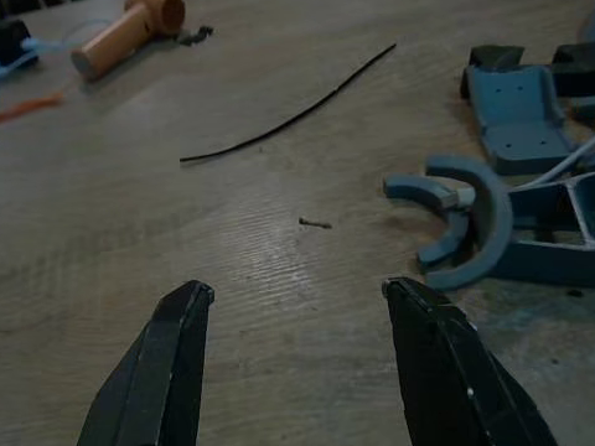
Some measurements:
Q1. Note to self: check how much farther pixel (208, 244) is from the camera than pixel (169, 368). In cm, please. Just the number.
A1. 17.9

Q2. Which one is more distant from the lens: pixel (423, 110) or pixel (572, 299)?
A2. pixel (423, 110)

Q3. How much distance lies between pixel (580, 260) and pixel (423, 110), point to point? In cm, please. Just the number.
A3. 15.0

Q4. i need the depth for pixel (40, 382)
In cm, please. Just the number.
A4. 20.5

Q5. In this picture, how far from the camera is pixel (580, 260)? In cm, please. Just the number.
A5. 20.4

Q6. Tell me the distance from the camera to pixel (273, 252). In cm, please. Just the number.
A6. 24.6

Q7. How far would I have to move to get from pixel (572, 299) to pixel (208, 244) in a straight line? In cm, please. Just the number.
A7. 16.3

